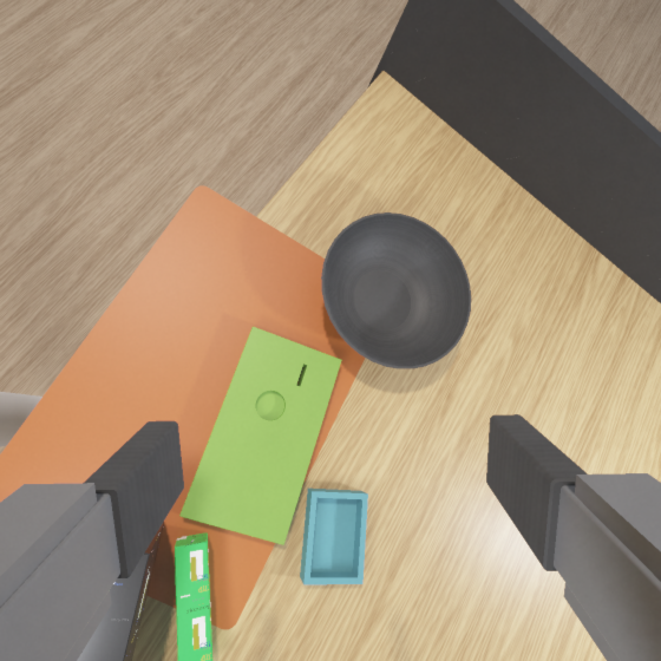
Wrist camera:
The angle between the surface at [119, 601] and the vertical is 90°.
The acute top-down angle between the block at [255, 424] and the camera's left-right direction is 72°.
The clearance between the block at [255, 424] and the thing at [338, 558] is 1.2 cm.
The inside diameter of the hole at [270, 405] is 3.3 cm.
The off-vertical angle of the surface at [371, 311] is 90°.
